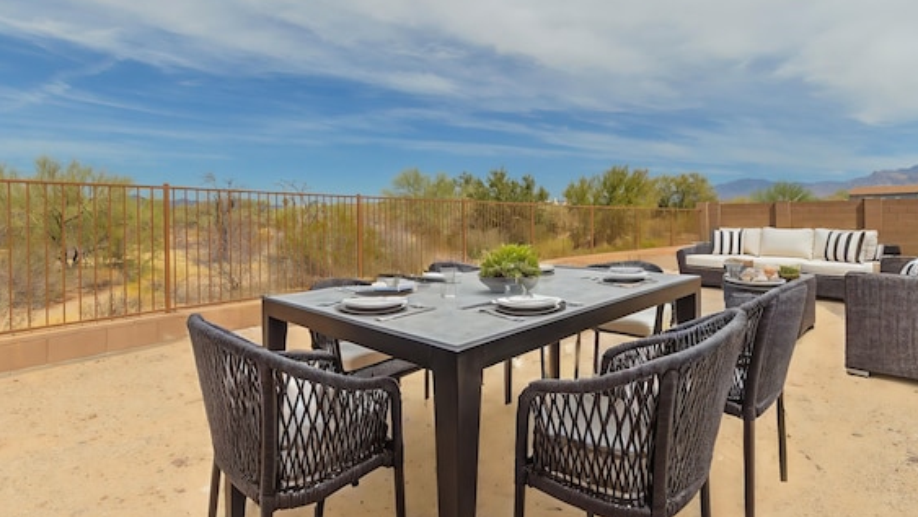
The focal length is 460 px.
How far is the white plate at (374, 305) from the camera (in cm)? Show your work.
Opposite edges: (339, 304), (407, 304)
True span ~ 26.4 cm
Span in pixels = 407 - 339 = 68 px
Distance = focal length * true span / span in pixels = 460 * 26.4 / 68 = 178.6 cm
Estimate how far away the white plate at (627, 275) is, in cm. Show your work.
Opposite edges: (602, 276), (647, 276)
True span ~ 24.9 cm
Span in pixels = 647 - 602 = 45 px
Distance = focal length * true span / span in pixels = 460 * 24.9 / 45 = 254.5 cm
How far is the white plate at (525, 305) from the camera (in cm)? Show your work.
Opposite edges: (494, 305), (564, 303)
True span ~ 26.2 cm
Span in pixels = sqrt((564 - 494)**2 + (305 - 303)**2) = 70 px
Distance = focal length * true span / span in pixels = 460 * 26.2 / 70 = 172.2 cm
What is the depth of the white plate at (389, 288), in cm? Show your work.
Opposite edges: (354, 287), (417, 287)
True span ~ 31.1 cm
Span in pixels = 417 - 354 = 63 px
Distance = focal length * true span / span in pixels = 460 * 31.1 / 63 = 227.1 cm
